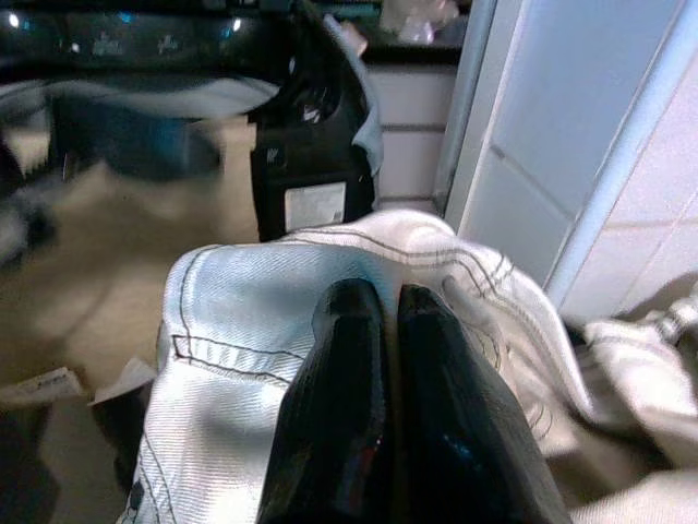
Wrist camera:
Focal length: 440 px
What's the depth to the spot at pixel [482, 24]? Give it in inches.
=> Along the camera's viewing axis, the spot at pixel [482, 24] is 13.8 inches out.
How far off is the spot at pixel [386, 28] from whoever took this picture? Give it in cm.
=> The spot at pixel [386, 28] sits 109.2 centimetres from the camera.
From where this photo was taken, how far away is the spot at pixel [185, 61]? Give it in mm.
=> The z-distance from the camera to the spot at pixel [185, 61] is 711 millimetres.
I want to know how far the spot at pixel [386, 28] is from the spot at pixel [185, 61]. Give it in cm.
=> The real-world distance between the spot at pixel [386, 28] and the spot at pixel [185, 61] is approximately 58.3 centimetres.
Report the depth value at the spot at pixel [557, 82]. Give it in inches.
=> The distance from the camera to the spot at pixel [557, 82] is 11.3 inches.
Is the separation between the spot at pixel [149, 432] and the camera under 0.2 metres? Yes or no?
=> yes
